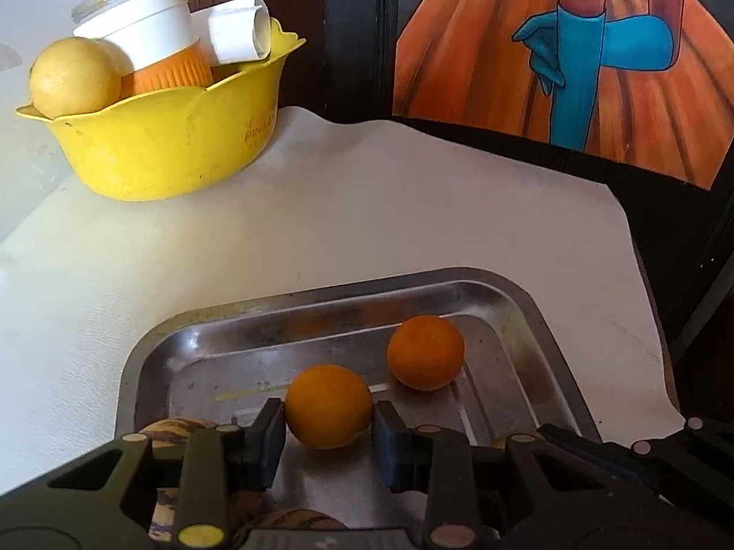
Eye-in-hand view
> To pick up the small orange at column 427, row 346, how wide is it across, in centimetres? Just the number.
3.3
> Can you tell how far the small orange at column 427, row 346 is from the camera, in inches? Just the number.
6.8
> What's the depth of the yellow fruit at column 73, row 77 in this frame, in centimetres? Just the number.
18.3
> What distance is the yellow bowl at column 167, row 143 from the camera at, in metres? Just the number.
0.236
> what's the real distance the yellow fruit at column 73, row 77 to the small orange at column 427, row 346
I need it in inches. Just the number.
9.2
